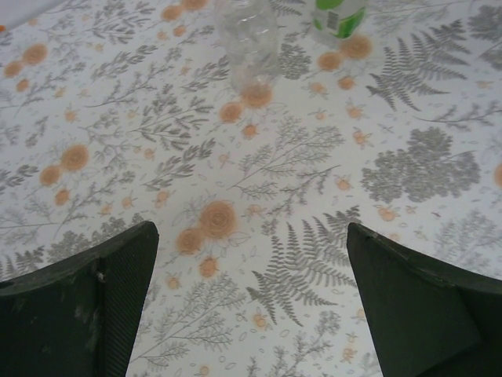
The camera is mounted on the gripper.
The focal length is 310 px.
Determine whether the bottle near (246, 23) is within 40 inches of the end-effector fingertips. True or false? true
